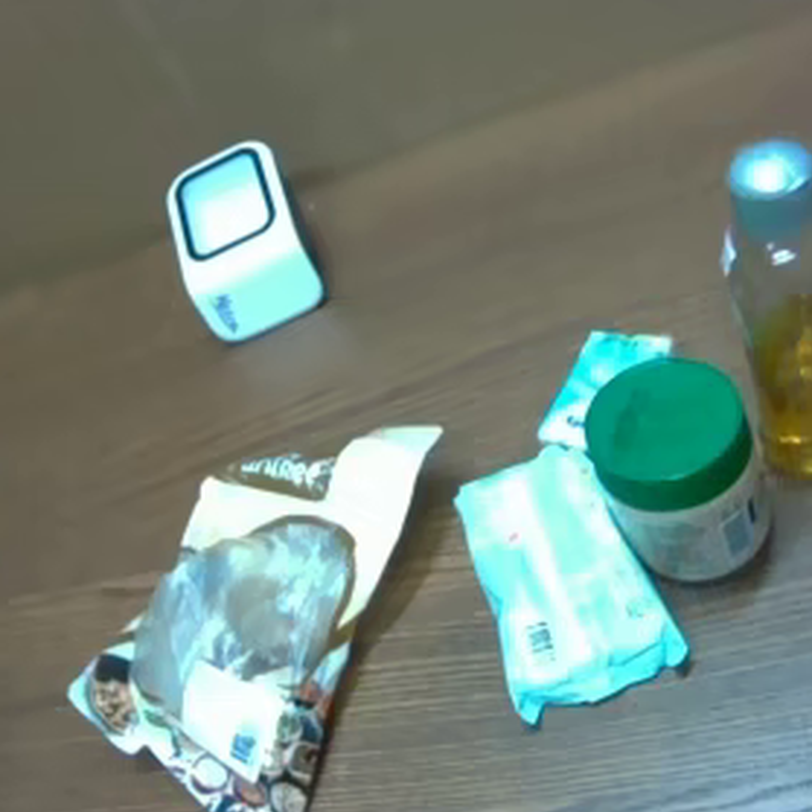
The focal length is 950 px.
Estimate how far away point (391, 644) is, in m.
0.475
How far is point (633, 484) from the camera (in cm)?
38.0
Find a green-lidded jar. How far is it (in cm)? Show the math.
Position in the image: (667, 432)
Opposite edges: (639, 364), (723, 575)
Span in the image = √((723 - 639)² + (575 - 364)²) = 227 px
True span ≈ 9.9 cm
Depth = focal length × true span / span in the image = 950 × 9.9 / 227 = 41.4 cm
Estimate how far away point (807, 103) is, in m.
0.609
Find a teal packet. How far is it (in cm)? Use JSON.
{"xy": [592, 635], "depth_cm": 41.2}
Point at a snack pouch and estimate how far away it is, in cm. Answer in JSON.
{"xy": [211, 691], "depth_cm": 44.5}
